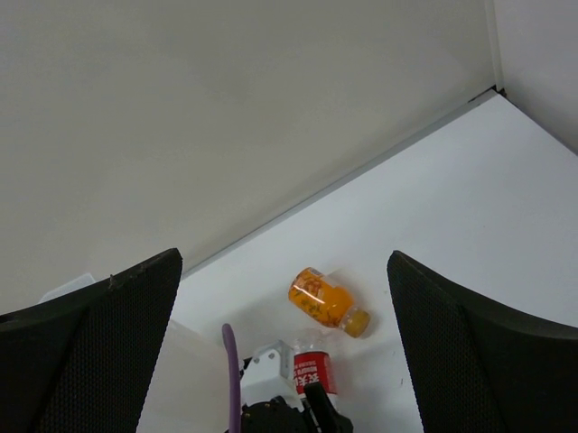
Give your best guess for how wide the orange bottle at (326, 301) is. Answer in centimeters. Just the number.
5.9
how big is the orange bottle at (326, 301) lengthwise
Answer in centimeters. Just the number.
12.2
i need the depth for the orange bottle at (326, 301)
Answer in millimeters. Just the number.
503
